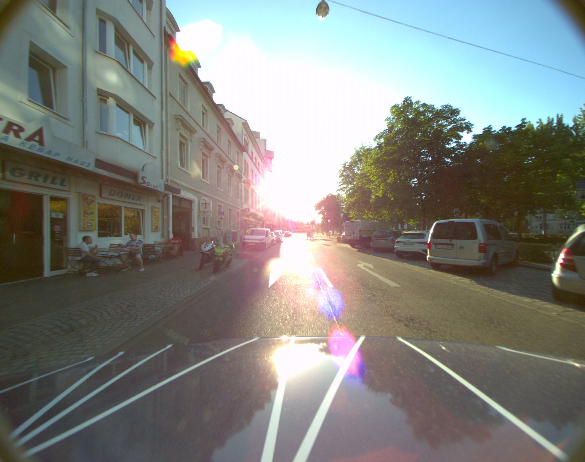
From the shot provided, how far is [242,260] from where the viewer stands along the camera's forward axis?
1157cm

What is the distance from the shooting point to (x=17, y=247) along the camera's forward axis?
7.71 metres

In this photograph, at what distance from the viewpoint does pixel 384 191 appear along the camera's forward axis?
14442 mm

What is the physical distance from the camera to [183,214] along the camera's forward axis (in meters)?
14.0

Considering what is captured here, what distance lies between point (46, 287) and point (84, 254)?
1.13 meters

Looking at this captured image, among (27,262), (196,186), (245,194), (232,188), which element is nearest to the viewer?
(27,262)

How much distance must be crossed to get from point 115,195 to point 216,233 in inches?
387

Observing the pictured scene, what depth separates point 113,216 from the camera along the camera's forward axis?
9303 millimetres

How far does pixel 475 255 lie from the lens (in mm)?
6241

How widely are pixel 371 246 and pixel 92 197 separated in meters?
14.0

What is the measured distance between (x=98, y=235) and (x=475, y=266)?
43.1 feet

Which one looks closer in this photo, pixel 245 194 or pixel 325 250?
pixel 325 250

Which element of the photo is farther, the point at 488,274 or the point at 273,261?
the point at 273,261

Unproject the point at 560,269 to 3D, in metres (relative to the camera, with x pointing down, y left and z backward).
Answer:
(0.70, -5.09, -3.92)

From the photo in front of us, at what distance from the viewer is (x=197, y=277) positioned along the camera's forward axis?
7486mm

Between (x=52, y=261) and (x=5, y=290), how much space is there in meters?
1.48

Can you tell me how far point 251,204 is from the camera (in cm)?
3150

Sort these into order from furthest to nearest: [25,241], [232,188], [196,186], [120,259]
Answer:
[232,188], [196,186], [25,241], [120,259]

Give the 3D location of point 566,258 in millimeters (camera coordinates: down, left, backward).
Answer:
(484, -5251, -3959)

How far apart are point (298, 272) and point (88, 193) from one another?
25.8ft

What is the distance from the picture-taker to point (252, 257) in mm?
12800

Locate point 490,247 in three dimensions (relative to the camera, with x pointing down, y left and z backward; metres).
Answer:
(0.42, -6.05, -6.30)

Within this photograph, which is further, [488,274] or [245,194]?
[245,194]
